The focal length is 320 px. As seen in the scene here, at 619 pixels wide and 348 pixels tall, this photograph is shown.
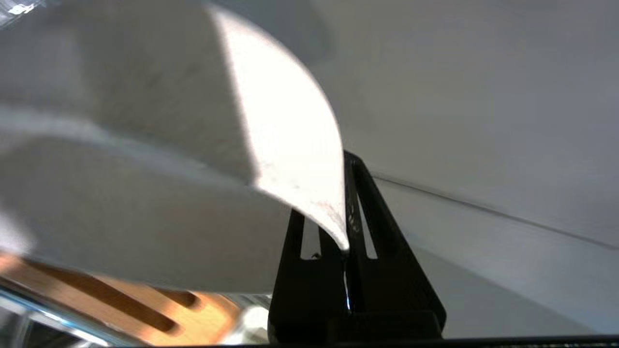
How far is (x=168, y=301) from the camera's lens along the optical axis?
0.183 metres

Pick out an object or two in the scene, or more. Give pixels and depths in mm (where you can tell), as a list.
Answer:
- wooden strip [145,309]: 178 mm
- white bowl [290,145]

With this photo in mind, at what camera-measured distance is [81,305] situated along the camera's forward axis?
6.35 inches

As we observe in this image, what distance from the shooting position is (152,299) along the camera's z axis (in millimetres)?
179

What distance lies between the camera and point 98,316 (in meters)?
0.167
